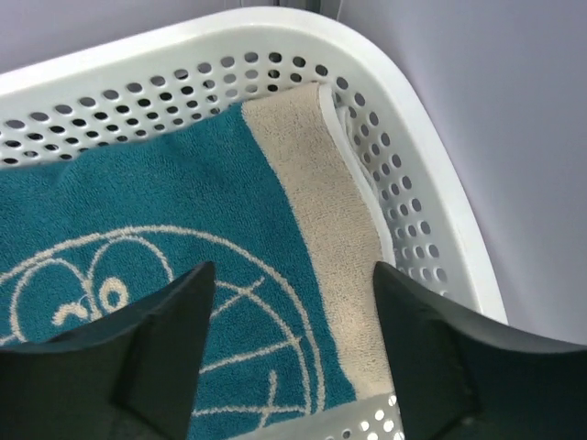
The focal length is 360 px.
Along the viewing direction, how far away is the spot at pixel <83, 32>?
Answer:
It's about 176 mm away.
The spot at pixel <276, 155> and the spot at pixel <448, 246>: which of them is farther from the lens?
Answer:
Probably the spot at pixel <276, 155>.
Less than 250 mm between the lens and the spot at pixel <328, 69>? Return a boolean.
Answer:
True
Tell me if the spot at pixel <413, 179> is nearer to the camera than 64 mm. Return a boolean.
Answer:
False
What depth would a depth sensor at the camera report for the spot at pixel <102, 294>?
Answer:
199 mm or so.
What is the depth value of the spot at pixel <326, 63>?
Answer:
Close to 164 mm.
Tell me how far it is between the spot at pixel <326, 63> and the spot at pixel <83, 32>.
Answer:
roughly 122 mm
